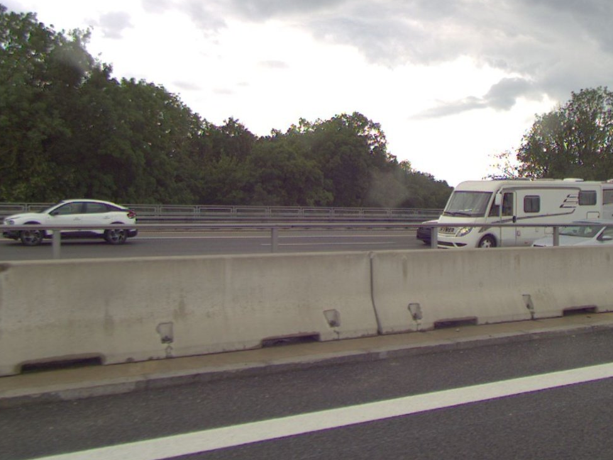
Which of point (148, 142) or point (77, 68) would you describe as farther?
point (148, 142)

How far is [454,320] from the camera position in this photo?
22.8ft

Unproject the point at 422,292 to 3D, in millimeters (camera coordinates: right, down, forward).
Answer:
(1284, 662, 6816)

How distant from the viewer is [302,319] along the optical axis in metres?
6.13

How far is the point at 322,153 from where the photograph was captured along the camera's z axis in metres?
78.5

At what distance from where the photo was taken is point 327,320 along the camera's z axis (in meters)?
6.18

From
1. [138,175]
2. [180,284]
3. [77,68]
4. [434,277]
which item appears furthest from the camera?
[138,175]

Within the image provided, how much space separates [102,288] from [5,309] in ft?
2.40

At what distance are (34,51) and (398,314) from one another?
4411 centimetres

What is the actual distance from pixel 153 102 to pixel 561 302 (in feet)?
155

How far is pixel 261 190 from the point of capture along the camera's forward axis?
6768cm

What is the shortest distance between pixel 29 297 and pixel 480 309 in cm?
465

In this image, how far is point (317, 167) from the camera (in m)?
74.8

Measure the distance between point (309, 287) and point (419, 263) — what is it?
1.38 metres

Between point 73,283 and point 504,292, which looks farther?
point 504,292

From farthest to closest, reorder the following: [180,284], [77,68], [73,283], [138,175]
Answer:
[138,175], [77,68], [180,284], [73,283]

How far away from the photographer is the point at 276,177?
67.9 metres

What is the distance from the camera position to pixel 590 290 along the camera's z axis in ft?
26.1

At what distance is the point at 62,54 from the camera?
44.1 metres

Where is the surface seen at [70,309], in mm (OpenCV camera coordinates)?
(-1925, 619, 5210)

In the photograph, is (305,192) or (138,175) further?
(305,192)

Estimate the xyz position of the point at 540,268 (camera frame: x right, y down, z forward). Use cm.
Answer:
(293, 46, 763)

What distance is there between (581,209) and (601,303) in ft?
51.3
